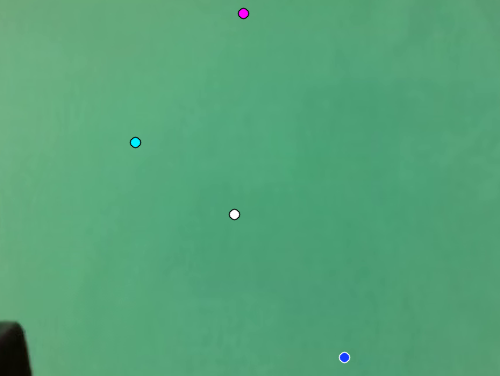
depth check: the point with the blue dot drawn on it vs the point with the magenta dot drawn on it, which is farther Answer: The point with the magenta dot drawn on it.
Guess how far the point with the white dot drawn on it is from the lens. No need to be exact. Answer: 0.40 m.
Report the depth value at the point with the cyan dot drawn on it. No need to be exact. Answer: 0.43 m.
